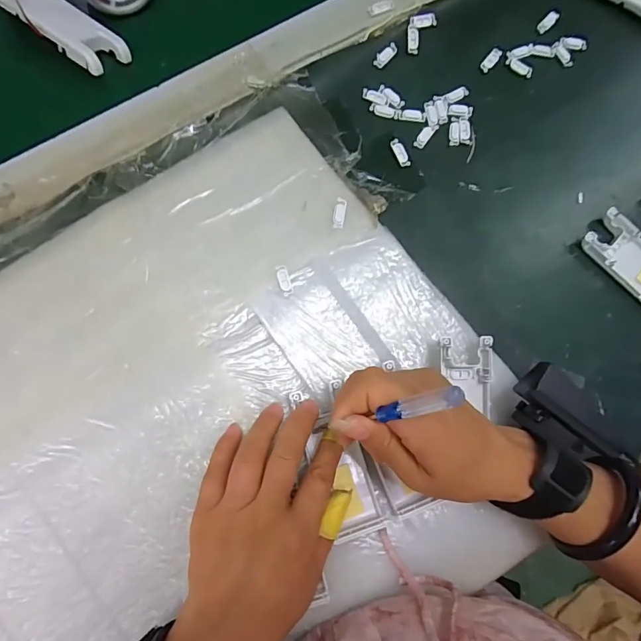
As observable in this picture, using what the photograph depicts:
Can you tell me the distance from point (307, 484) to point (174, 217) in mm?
213

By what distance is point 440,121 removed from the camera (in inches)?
14.38

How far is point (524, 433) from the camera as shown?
26.6 cm

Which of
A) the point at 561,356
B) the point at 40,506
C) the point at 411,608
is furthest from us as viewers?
the point at 561,356

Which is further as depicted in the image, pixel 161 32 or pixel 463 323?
pixel 161 32

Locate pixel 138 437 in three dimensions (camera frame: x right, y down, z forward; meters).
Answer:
(-0.128, 0.083, 0.282)

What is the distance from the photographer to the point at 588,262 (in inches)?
13.84

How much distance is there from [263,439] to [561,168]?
0.33 metres

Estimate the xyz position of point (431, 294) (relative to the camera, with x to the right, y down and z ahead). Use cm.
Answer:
(8.4, -1.8, 32.0)

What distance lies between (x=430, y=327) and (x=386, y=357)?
0.135 feet

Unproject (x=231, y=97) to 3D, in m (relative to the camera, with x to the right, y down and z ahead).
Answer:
(-0.070, -0.170, 0.344)

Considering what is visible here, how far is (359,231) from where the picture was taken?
12.76 inches

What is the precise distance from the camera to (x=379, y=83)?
0.36 metres

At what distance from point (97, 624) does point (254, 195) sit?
1.055ft

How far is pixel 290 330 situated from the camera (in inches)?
11.95

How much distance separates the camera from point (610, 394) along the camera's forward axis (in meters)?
0.33

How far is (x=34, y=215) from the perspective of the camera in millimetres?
304

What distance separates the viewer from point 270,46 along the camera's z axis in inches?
14.16

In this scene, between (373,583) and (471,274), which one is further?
(471,274)

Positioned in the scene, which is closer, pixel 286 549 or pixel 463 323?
pixel 286 549

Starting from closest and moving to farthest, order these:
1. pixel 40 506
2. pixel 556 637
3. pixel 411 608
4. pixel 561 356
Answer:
pixel 556 637, pixel 411 608, pixel 40 506, pixel 561 356

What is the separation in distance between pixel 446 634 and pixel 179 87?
420 millimetres

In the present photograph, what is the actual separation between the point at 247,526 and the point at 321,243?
0.20 meters
